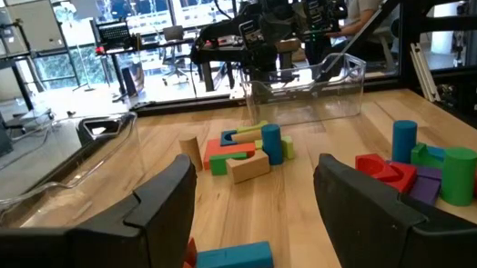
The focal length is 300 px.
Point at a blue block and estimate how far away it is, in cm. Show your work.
Pixel: (247, 258)
Edge pixels: (197, 267), (271, 254)
Size in the image = sqrt((271 - 197)^2 + (267 - 254)^2) = 75 px
Actual size ≈ 7.1 cm
Depth = focal length * actual size / size in the image = 300 * 7.1 / 75 = 28.4 cm
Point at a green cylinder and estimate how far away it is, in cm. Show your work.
Pixel: (461, 158)
Edge pixels: (455, 204), (462, 148)
Size in the image = sqrt((462 - 455)^2 + (204 - 148)^2) = 56 px
Actual size ≈ 5.9 cm
Depth = focal length * actual size / size in the image = 300 * 5.9 / 56 = 31.6 cm
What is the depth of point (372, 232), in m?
0.069
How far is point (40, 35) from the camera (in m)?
3.216
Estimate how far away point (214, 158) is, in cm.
44.2
